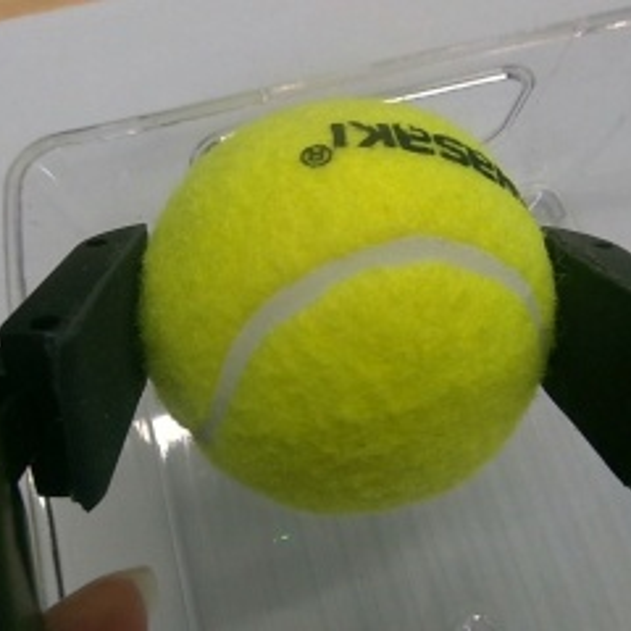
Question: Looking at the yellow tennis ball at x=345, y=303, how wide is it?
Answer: I'd estimate 0.053 metres.

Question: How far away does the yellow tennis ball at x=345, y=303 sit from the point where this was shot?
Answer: Looks like 0.061 metres.

